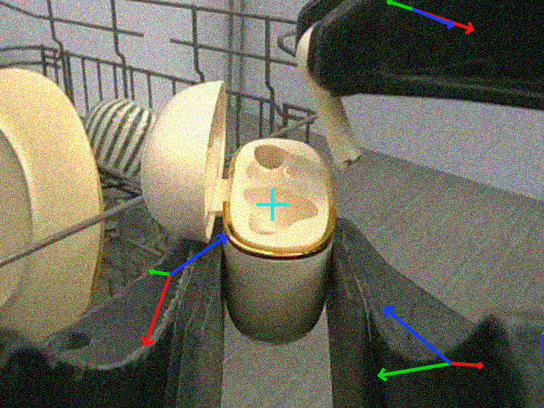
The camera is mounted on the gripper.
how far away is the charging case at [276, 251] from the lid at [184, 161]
1.0 in
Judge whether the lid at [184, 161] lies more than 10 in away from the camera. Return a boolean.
false
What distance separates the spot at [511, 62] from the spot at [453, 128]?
30.1 in
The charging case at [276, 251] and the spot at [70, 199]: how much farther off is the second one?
9.8 in
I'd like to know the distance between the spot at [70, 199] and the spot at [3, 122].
2.7 in
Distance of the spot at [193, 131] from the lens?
4.5 in
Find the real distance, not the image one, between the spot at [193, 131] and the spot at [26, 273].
11.7 in
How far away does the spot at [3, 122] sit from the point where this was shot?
14.8 in
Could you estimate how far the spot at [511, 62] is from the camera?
4.4 in
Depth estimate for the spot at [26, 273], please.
14.7 in
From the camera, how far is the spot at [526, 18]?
4.3 in
